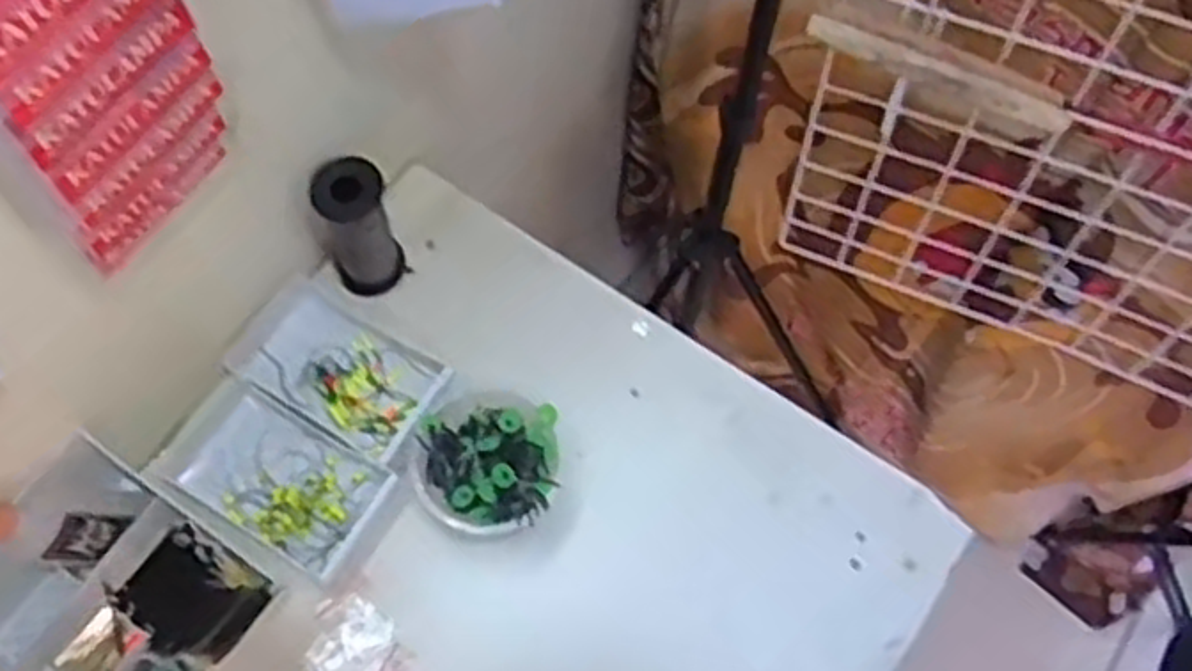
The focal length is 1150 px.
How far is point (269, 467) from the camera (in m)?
0.78
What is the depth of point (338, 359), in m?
0.80
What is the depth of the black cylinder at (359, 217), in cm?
80.8
